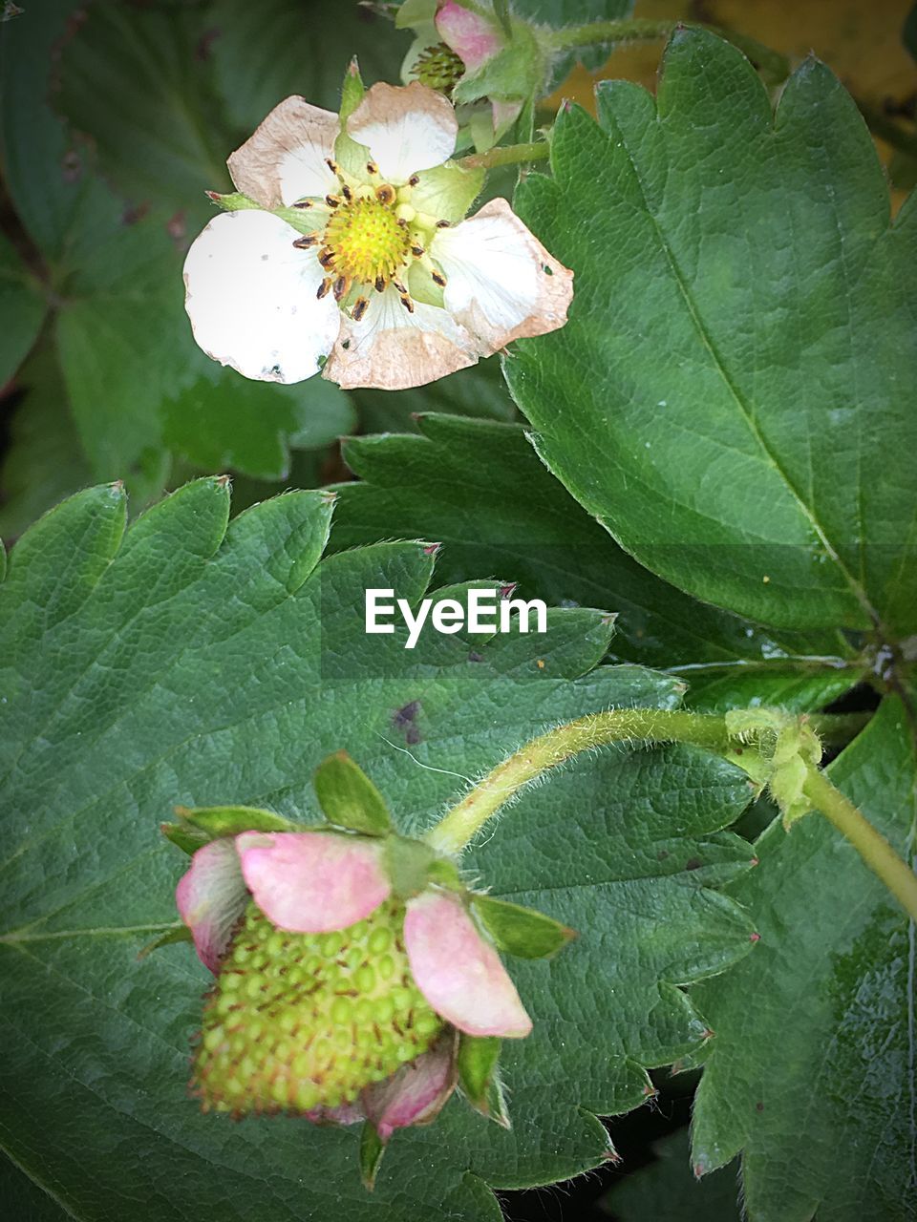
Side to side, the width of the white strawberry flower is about 1 inch.
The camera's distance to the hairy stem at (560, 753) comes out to 4 inches.
